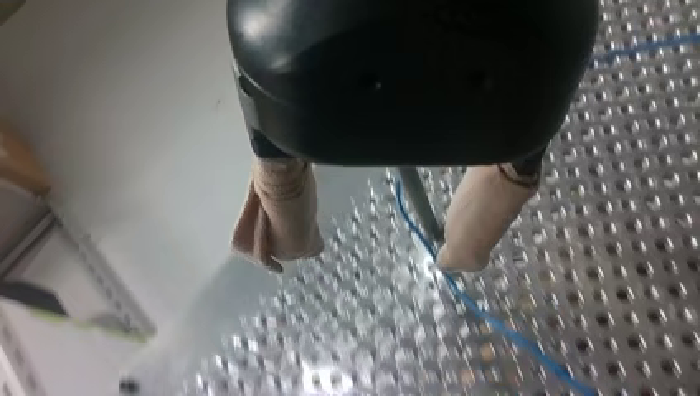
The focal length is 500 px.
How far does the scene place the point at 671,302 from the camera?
11.67 inches

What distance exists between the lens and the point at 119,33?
1718 mm

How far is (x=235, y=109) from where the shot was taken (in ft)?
4.658

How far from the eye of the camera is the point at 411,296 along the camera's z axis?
34.4cm

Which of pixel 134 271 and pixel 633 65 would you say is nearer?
pixel 633 65

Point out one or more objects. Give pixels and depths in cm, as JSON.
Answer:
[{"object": "metal post", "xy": [418, 202], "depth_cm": 31.3}]

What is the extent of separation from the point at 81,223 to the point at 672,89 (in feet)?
4.766

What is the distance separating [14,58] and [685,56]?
2180 millimetres

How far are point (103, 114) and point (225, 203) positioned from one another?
59.0cm

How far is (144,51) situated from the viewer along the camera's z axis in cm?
163.9

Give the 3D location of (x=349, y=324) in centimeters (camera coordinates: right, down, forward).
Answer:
(-0.5, 7.7, 35.0)

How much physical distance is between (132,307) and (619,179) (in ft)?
3.970

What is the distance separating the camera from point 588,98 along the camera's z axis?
36.4 centimetres

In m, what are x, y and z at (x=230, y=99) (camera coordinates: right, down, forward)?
(-0.359, -0.326, 1.437)

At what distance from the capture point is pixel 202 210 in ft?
4.331

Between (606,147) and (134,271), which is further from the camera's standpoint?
(134,271)

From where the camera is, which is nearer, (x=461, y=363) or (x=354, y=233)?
(x=461, y=363)

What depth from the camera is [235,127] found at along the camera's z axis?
1393 mm
